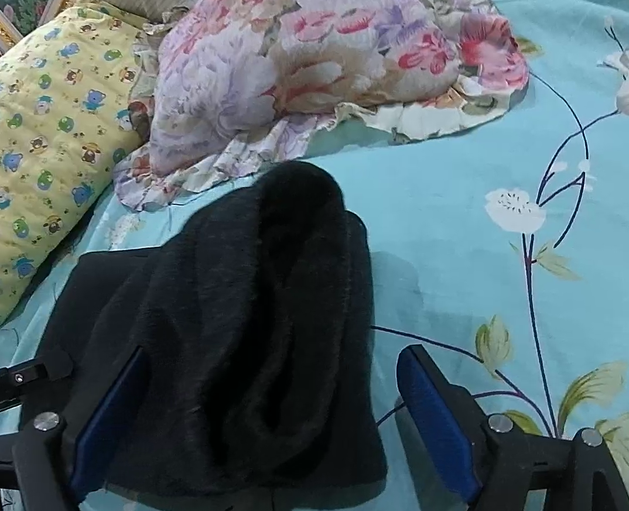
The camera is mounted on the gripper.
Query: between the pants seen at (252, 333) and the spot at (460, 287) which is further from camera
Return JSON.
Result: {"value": "spot at (460, 287)"}
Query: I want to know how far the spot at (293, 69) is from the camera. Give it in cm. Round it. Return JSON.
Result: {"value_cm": 28}
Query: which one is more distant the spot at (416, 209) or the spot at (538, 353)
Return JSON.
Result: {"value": "spot at (416, 209)"}
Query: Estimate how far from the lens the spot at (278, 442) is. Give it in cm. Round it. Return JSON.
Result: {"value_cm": 8}
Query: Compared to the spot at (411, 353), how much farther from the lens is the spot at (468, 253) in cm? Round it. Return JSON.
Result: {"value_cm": 5}
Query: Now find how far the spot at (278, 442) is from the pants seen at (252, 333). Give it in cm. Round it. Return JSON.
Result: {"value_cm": 3}
